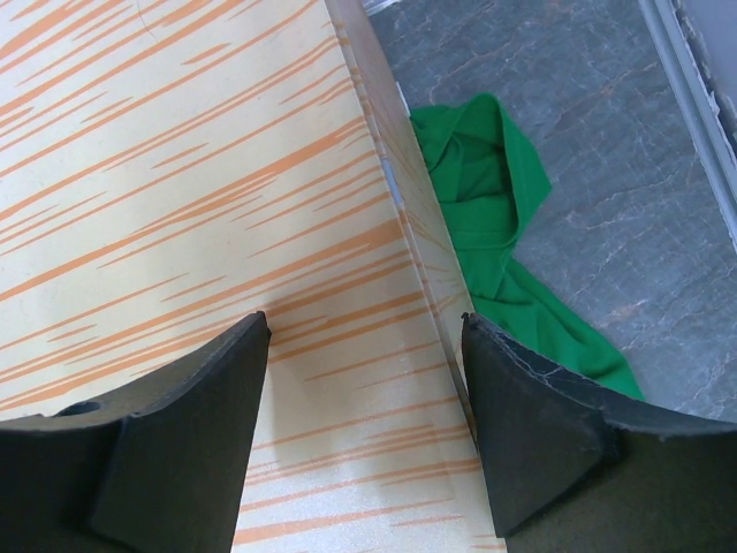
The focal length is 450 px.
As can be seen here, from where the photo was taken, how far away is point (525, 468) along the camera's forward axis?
0.09m

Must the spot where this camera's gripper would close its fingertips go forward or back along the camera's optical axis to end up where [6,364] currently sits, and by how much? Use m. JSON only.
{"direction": "forward", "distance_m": 0.026}

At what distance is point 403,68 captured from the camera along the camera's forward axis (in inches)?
18.37

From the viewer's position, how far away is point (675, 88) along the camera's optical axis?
414 mm

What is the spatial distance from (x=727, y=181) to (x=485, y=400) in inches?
16.93

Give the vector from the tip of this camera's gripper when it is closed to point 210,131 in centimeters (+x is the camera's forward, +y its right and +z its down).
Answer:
(0.5, -5.3, -6.7)

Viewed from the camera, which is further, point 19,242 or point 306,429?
point 19,242

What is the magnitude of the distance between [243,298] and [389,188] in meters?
0.06

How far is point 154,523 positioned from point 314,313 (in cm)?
8.0

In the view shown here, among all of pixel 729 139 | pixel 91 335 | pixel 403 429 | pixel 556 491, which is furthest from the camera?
pixel 729 139

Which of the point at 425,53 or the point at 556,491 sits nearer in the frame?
the point at 556,491

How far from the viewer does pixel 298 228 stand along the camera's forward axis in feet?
0.48

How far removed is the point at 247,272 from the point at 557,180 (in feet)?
1.22

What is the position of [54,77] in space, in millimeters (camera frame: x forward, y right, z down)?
(168, -119, -76)

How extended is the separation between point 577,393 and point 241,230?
11.3 centimetres

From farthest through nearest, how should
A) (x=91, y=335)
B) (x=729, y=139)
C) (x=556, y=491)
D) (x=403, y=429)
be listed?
(x=729, y=139)
(x=91, y=335)
(x=403, y=429)
(x=556, y=491)

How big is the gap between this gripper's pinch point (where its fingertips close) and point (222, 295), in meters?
0.05

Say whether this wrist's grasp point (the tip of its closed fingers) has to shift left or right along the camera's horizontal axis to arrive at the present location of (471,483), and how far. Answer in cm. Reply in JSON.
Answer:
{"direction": "right", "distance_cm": 3.2}

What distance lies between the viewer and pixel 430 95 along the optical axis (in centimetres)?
46.0

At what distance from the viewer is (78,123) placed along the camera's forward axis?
0.17 m

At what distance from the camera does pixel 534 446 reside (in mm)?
84

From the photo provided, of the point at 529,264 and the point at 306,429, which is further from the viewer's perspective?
the point at 529,264

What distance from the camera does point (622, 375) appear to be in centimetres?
40.8

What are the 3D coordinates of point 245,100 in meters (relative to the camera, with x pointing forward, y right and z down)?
(0.151, -0.041, -0.060)

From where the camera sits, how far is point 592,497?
6.4 centimetres

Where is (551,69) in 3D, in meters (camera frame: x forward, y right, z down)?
(0.437, 0.179, -0.204)

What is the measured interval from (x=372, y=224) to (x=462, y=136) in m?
0.33
